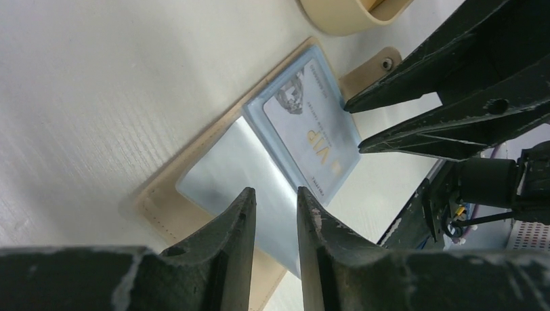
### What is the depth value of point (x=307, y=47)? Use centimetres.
Around 20.0 cm.

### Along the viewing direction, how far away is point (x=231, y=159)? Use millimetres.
158 mm, roughly.

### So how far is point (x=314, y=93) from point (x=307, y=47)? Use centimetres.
My estimate is 3.4 cm.

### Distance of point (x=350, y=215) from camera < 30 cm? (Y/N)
Y.

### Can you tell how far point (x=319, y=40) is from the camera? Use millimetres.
It's roughly 208 mm from the lens.

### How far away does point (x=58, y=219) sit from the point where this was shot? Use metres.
It's about 0.115 m away.

